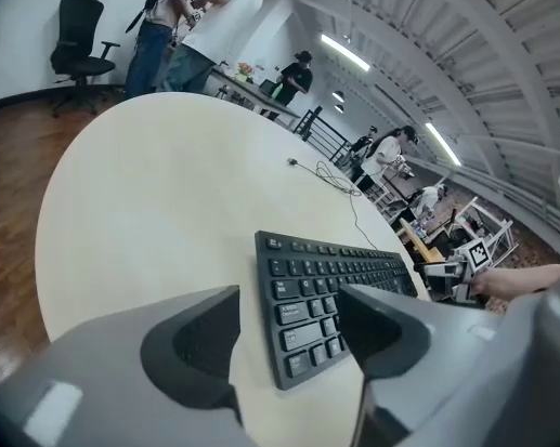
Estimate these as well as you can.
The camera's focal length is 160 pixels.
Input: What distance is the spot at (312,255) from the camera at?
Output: It's roughly 18.7 centimeters from the lens.
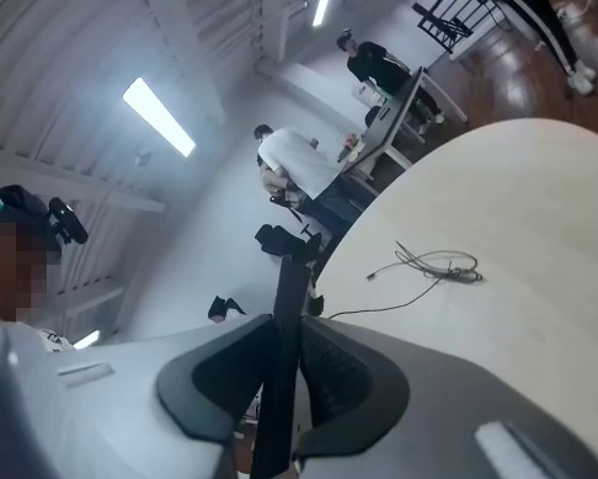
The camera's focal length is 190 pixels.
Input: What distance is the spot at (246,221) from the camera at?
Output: It's roughly 263.4 centimeters from the lens.
